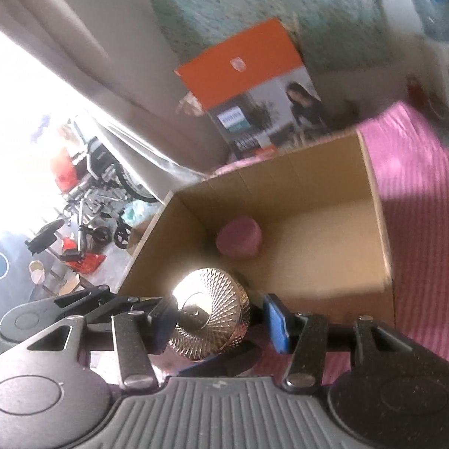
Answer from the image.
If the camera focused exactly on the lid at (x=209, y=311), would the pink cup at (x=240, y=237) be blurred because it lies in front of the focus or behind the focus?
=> behind the focus
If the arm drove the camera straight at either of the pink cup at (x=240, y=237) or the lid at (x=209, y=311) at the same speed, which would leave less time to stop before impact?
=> the lid
